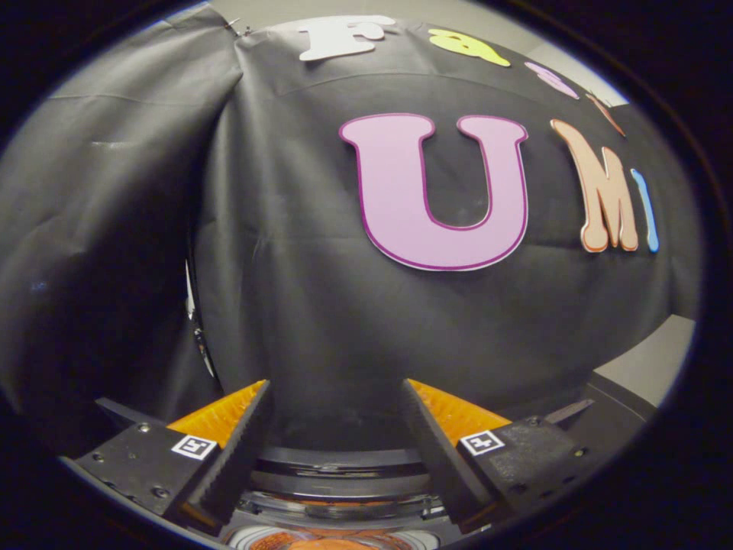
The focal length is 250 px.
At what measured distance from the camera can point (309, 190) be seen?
34.4cm

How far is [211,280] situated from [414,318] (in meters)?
0.302

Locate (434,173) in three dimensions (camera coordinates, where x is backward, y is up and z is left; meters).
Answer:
(-0.327, 0.169, -0.102)

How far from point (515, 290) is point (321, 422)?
0.401m

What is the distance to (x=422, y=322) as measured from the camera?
0.346m

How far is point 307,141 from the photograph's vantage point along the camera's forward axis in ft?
1.109

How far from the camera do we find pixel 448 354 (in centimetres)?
34.5

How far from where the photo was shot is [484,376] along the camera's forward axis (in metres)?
0.341

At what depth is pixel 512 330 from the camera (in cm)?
33.3

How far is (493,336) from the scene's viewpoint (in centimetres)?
33.7

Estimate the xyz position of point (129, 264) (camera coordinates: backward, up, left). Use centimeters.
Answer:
(-18.8, 1.8, 26.6)

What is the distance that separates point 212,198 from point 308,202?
144 mm

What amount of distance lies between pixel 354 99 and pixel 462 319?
17.24 inches

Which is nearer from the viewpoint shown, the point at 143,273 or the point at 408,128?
the point at 143,273

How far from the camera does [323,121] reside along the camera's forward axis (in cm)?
33.2

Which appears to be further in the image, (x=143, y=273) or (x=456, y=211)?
(x=456, y=211)

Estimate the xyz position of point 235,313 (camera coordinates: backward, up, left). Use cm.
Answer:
(-32.0, -6.3, 18.7)

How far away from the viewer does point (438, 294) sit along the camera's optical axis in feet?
1.123

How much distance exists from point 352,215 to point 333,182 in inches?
2.58

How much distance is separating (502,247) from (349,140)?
290mm

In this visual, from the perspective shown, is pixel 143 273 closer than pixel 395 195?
Yes
